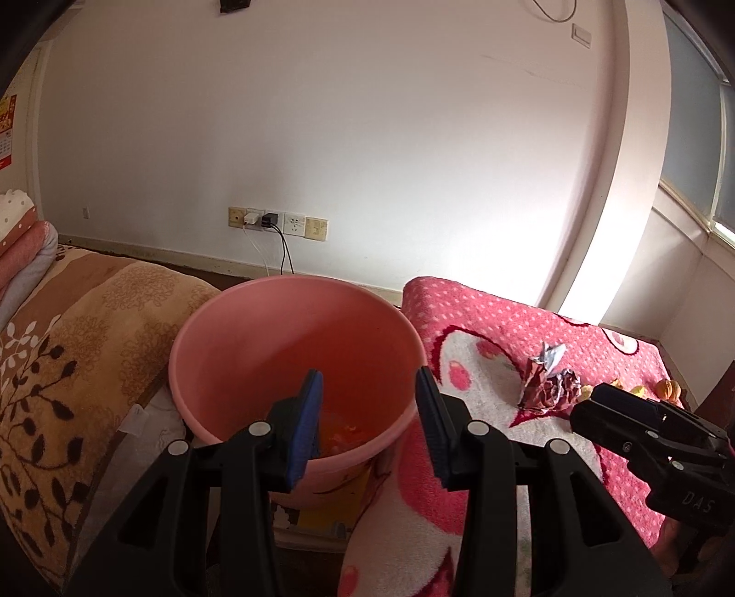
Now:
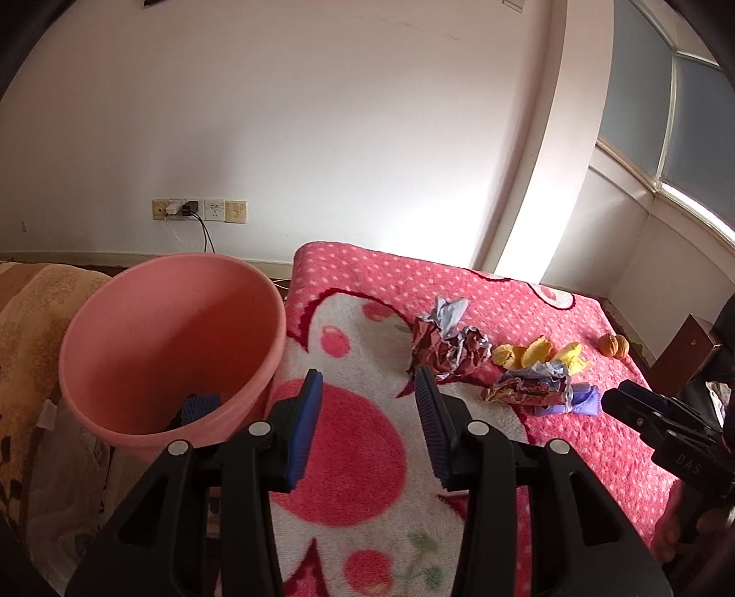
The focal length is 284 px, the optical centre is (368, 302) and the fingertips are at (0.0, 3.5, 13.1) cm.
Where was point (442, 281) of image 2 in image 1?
[536, 324]
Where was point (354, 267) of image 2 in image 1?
[465, 306]
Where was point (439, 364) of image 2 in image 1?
[546, 400]
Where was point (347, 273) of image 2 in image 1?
[460, 311]
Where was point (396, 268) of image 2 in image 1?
[498, 309]
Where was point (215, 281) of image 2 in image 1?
[331, 305]
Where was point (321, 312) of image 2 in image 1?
[446, 348]
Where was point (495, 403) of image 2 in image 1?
[579, 435]
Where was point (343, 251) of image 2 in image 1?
[454, 289]
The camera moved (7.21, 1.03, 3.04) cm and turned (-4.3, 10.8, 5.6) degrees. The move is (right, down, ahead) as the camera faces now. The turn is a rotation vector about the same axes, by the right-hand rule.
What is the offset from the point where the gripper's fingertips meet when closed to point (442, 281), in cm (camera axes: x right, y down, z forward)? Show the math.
Same point in image 1: (536, 324)
Lens distortion: too large to triangulate
Estimated depth ≈ 35.9 cm
Right of the camera ≈ 9.6 cm
Down from the camera ≈ -2.7 cm
Offset = (right, down, depth) - fingertips = (9.6, -2.7, 35.9) - (0.0, 3.5, 13.1) = (9.6, -6.2, 22.8) cm
Is that point where the fingertips would close? no
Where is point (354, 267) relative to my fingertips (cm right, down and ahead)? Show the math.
Same point in image 1: (465, 306)
Lens distortion: too large to triangulate
Estimated depth ≈ 33.5 cm
Right of the camera = (x - centre x) × depth / focal length = (354 - 368) × 33.5 / 284 = -1.7 cm
Down from the camera = (y - centre y) × depth / focal length = (267 - 302) × 33.5 / 284 = -4.1 cm
Offset = (right, down, depth) - fingertips = (-1.7, -4.1, 33.5) - (0.0, 3.5, 13.1) = (-1.7, -7.6, 20.4) cm
Is that point where the fingertips would close? no
